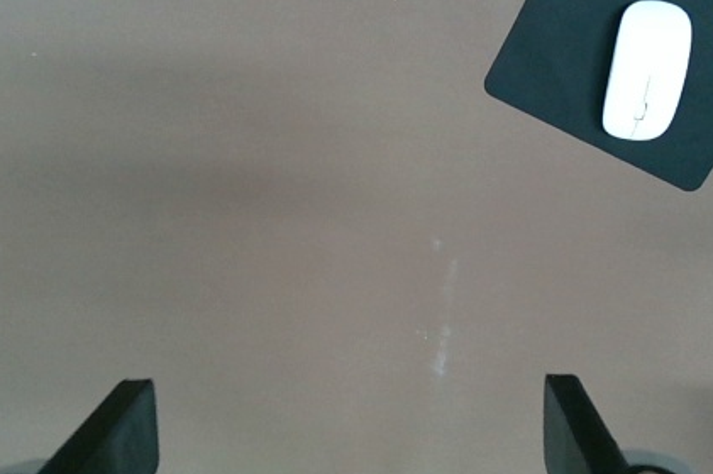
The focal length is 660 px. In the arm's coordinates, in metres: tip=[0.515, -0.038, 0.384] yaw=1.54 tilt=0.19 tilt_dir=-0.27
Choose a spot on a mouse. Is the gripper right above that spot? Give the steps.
Mouse: pixel (651, 56)
Spot straight below the gripper: (403, 88)
Error right in the image ~ 0.196 m
Error up in the image ~ 0.027 m
Image right, in the arm's axes = (cos(yaw), sin(yaw)) = (cos(1.54), sin(1.54)) = (0.031, 1.000)
Image up, in the arm's axes = (-sin(yaw), cos(yaw)) = (-1.000, 0.031)
Move = error right * image right + error up * image up = 0.196 * (0.031, 1.000) + 0.027 * (-1.000, 0.031) = (-0.021, 0.197) m
Target = tip + move = (0.515, -0.038) + (-0.021, 0.197) = (0.494, 0.159) m
Length of the move = sqrt((-0.021)**2 + 0.197**2) = 0.198 m
Lined up (within 0.02 m)? 0.198 >= 0.02, so no
